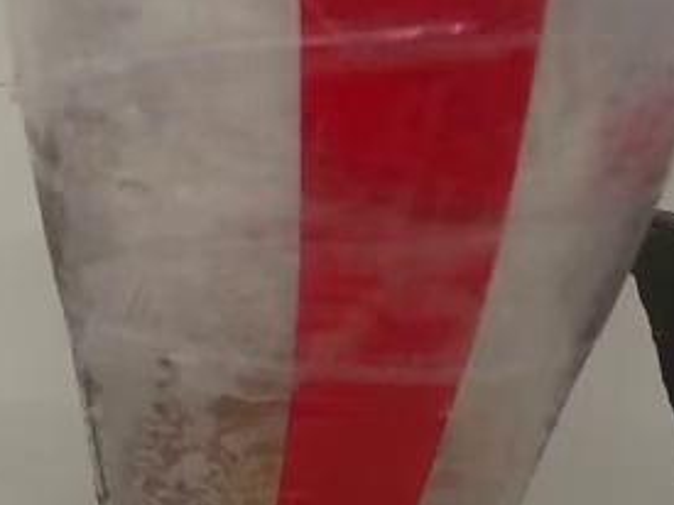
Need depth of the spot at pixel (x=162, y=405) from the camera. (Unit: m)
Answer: 0.082 m.
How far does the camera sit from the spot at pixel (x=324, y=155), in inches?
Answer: 2.5 in.
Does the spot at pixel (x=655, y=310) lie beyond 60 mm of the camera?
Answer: Yes.
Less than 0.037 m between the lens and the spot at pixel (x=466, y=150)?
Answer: No.
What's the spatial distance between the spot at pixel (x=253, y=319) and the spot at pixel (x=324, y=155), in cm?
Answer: 1.6 cm.
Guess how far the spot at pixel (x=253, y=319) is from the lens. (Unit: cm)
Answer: 7.4 cm.
